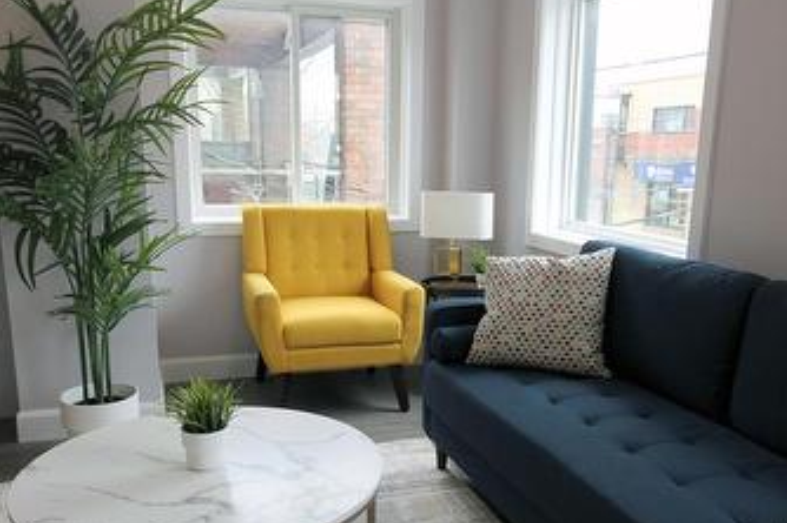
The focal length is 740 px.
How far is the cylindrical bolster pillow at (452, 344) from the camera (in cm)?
270.7
